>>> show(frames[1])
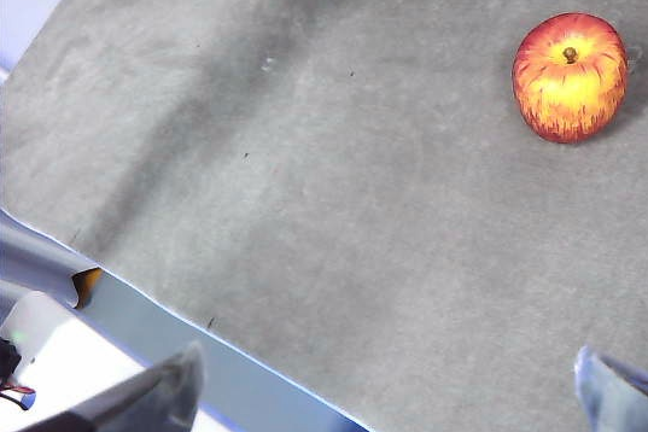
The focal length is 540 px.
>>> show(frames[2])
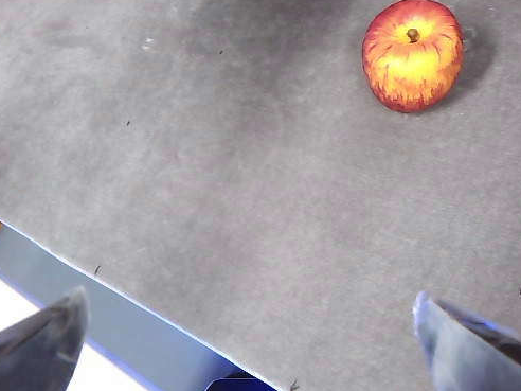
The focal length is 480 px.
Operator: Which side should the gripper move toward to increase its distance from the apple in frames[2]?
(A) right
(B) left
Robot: (B) left
